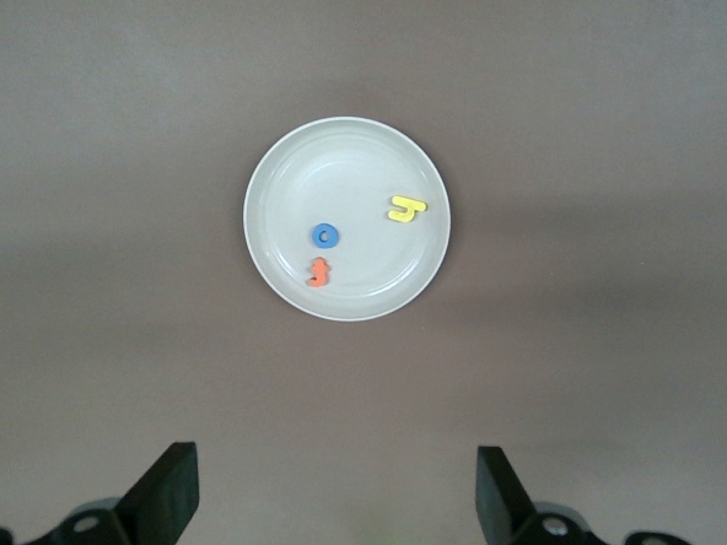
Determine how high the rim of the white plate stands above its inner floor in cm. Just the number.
1.6
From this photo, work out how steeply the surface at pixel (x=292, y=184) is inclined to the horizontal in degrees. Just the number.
13
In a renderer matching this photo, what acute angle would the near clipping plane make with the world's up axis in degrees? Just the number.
73
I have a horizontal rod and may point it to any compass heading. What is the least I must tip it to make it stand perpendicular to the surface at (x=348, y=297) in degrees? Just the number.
72
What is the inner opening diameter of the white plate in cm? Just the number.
18.7
